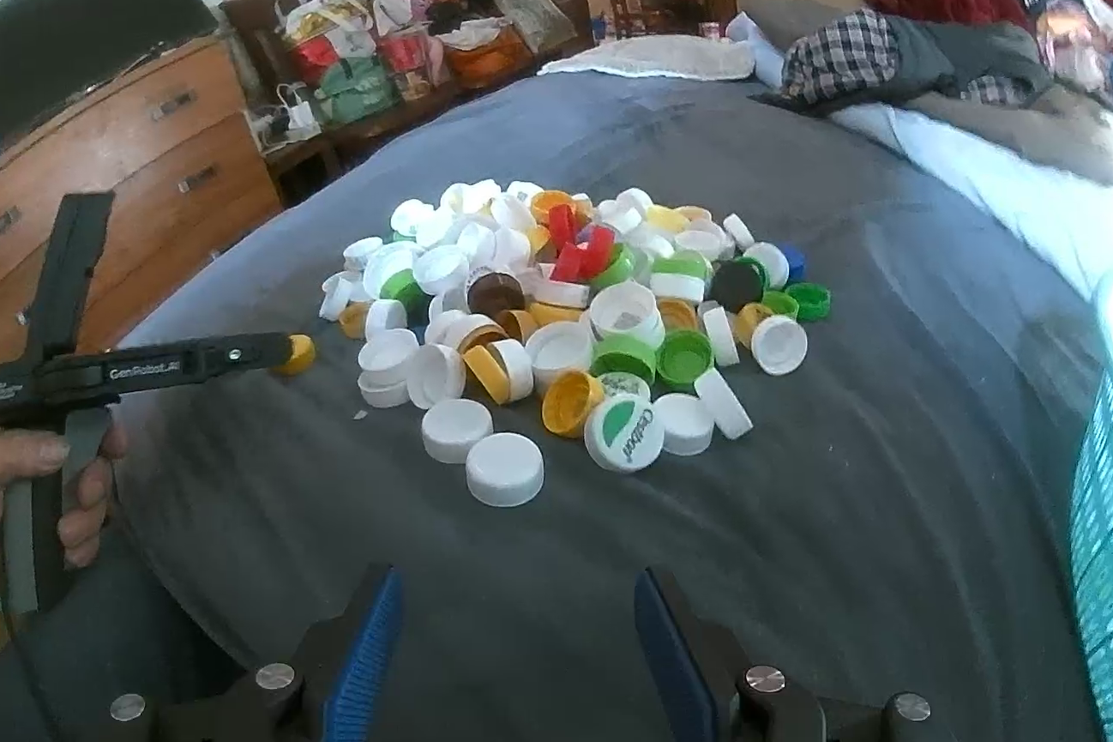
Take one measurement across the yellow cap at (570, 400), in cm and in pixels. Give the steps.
True size: about 3.0 cm
Edge pixels: (551, 433), (587, 374)
Apparent size = sqrt((587 - 551)^2 + (433 - 374)^2) = 69 px
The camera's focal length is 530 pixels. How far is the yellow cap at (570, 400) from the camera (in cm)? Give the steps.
Depth = focal length * true size / apparent size = 530 * 3.0 / 69 = 23.0 cm
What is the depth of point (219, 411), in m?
0.289
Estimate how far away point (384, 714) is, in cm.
16.6
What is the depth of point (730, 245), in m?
0.325
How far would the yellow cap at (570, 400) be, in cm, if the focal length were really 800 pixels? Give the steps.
Depth = focal length * true size / apparent size = 800 * 3.0 / 69 = 34.8 cm
